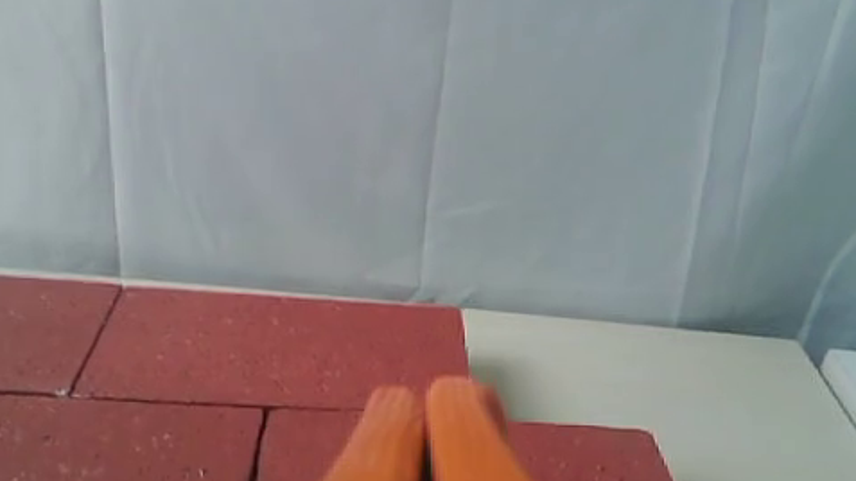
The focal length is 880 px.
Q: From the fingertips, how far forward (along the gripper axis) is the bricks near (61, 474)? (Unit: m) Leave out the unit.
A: 0.287
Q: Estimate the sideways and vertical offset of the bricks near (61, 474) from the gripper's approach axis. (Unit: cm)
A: 18.8 left; 21.6 down
